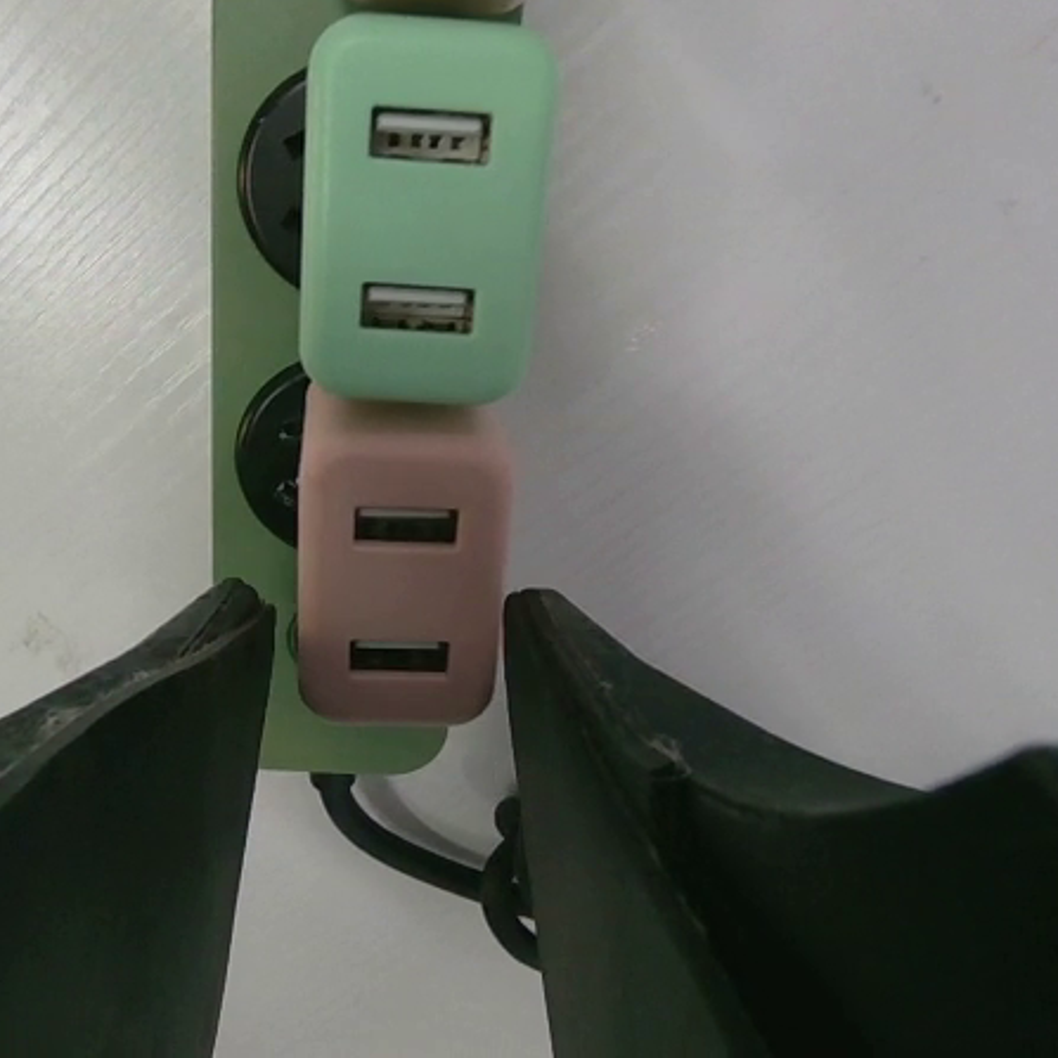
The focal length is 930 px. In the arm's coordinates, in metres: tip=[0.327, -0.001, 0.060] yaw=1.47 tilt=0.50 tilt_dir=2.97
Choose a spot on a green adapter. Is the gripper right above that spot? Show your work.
Green adapter: at (431, 110)
Spot straight below the gripper: (385, 598)
Error right in the picture: about 0.005 m
Error up in the picture: about 0.073 m
Picture right, in the arm's axes = (cos(yaw), sin(yaw)) = (cos(1.47), sin(1.47)) = (0.101, 0.995)
Picture up, in the arm's axes = (-sin(yaw), cos(yaw)) = (-0.995, 0.101)
Move = error right * picture right + error up * picture up = 0.005 * (0.101, 0.995) + 0.073 * (-0.995, 0.101) = (-0.072, 0.012) m
Target = tip + move = (0.327, -0.001) + (-0.072, 0.012) = (0.255, 0.011) m
Length of the move = sqrt((-0.072)^2 + 0.012^2) = 0.073 m
Lined up (within 0.02 m)? 0.073 >= 0.02, so no
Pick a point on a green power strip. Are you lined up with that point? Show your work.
Green power strip: at (273, 10)
Spot straight below the gripper: (385, 598)
Error right in the picture: about -0.015 m
Error up in the picture: about 0.086 m
Picture right, in the arm's axes = (cos(yaw), sin(yaw)) = (cos(1.47), sin(1.47)) = (0.101, 0.995)
Picture up, in the arm's axes = (-sin(yaw), cos(yaw)) = (-0.995, 0.101)
Move = error right * picture right + error up * picture up = -0.015 * (0.101, 0.995) + 0.086 * (-0.995, 0.101) = (-0.087, -0.006) m
Target = tip + move = (0.327, -0.001) + (-0.087, -0.006) = (0.240, -0.007) m
Length of the move = sqrt((-0.087)^2 + (-0.006)^2) = 0.087 m
Lined up (within 0.02 m)? 0.087 >= 0.02, so no
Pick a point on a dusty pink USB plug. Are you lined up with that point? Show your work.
Dusty pink USB plug: at (403, 491)
Spot straight below the gripper: (385, 598)
Error right in the picture: about 0.002 m
Error up in the picture: about 0.031 m
Picture right, in the arm's axes = (cos(yaw), sin(yaw)) = (cos(1.47), sin(1.47)) = (0.101, 0.995)
Picture up, in the arm's axes = (-sin(yaw), cos(yaw)) = (-0.995, 0.101)
Move = error right * picture right + error up * picture up = 0.002 * (0.101, 0.995) + 0.031 * (-0.995, 0.101) = (-0.031, 0.005) m
Target = tip + move = (0.327, -0.001) + (-0.031, 0.005) = (0.296, 0.004) m
Length of the move = sqrt((-0.031)^2 + 0.005^2) = 0.031 m
Lined up (within 0.02 m)? 0.031 >= 0.02, so no
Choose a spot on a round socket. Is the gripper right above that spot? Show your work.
Round socket: at (268, 448)
Spot straight below the gripper: (385, 598)
Error right in the picture: about -0.019 m
Error up in the picture: about 0.020 m
Picture right, in the arm's axes = (cos(yaw), sin(yaw)) = (cos(1.47), sin(1.47)) = (0.101, 0.995)
Picture up, in the arm's axes = (-sin(yaw), cos(yaw)) = (-0.995, 0.101)
Move = error right * picture right + error up * picture up = -0.019 * (0.101, 0.995) + 0.020 * (-0.995, 0.101) = (-0.022, -0.017) m
Target = tip + move = (0.327, -0.001) + (-0.022, -0.017) = (0.305, -0.018) m
Length of the move = sqrt((-0.022)^2 + (-0.017)^2) = 0.028 m
Lined up (within 0.02 m)? 0.028 >= 0.02, so no
